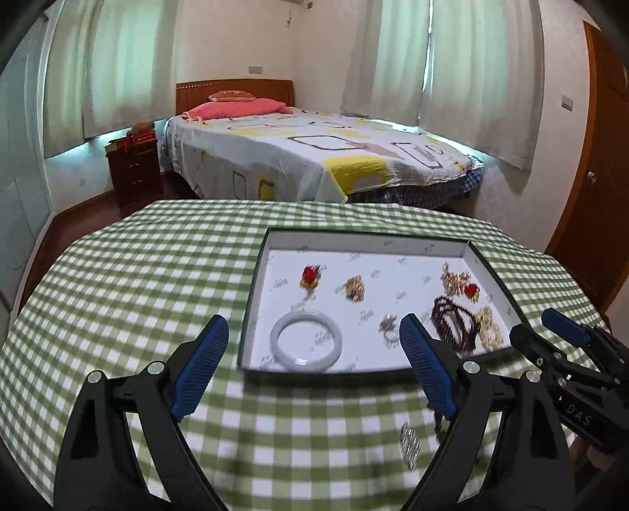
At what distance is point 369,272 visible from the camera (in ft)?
1.055

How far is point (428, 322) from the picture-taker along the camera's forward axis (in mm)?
254

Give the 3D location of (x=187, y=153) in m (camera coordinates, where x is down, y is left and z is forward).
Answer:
(-0.603, 0.769, 1.233)

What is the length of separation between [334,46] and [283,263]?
2528mm

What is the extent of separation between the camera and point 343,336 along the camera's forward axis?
0.773 ft

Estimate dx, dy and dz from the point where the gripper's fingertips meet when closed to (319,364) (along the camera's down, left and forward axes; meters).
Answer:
(0.067, -0.004, 0.076)

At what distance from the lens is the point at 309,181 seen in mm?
546

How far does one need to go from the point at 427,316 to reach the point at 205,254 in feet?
1.017

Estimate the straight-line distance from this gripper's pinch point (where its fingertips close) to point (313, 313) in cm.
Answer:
12.2

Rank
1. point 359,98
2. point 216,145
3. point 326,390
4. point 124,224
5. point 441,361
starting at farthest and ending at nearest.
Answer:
point 359,98, point 216,145, point 124,224, point 326,390, point 441,361

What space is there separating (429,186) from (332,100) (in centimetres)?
177.9

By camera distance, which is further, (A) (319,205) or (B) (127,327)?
(A) (319,205)

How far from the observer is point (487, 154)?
1.222 metres

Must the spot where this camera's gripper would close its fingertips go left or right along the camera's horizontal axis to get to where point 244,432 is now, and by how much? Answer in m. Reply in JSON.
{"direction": "left", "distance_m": 0.056}

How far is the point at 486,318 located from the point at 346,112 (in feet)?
7.220

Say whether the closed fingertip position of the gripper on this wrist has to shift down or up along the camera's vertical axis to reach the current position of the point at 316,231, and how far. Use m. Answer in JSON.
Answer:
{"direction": "up", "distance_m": 0.065}

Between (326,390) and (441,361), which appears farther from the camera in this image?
(326,390)

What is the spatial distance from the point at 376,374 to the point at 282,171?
55.4cm

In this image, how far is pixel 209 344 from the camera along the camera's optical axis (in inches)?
3.48

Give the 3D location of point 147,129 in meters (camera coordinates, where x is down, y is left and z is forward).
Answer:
(-1.025, 1.378, 1.445)

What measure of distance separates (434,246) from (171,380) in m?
0.383

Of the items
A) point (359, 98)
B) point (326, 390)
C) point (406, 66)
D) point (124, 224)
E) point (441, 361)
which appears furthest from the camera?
point (359, 98)

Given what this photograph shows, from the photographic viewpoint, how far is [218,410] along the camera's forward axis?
160 mm

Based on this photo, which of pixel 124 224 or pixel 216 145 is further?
pixel 216 145

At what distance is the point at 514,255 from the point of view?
39.9cm

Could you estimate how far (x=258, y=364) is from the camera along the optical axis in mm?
201

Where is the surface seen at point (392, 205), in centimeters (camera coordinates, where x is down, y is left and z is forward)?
(-11.1, -18.1, 53.7)
